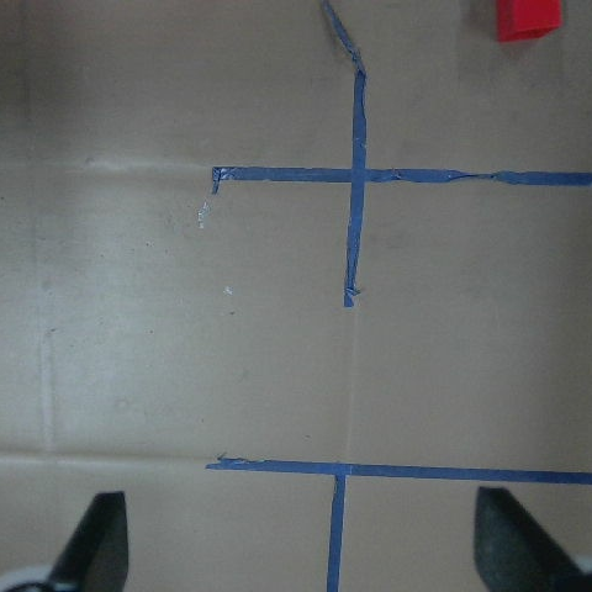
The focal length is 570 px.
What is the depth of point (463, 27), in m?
0.413
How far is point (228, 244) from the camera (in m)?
0.450
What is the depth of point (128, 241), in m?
0.453
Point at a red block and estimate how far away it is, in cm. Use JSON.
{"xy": [522, 19], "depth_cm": 38.0}
